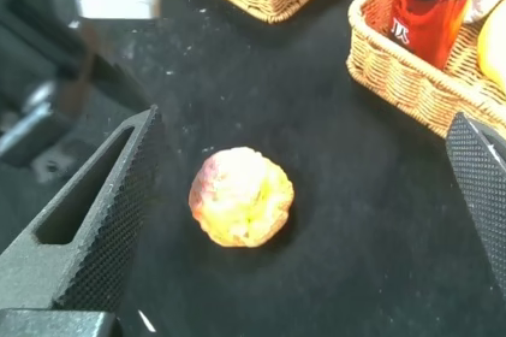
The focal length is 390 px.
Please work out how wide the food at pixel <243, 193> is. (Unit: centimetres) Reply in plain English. The food at pixel <243, 193> has a width of 7.4 cm.
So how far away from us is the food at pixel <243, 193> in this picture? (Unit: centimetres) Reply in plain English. The depth of the food at pixel <243, 193> is 28.6 cm.
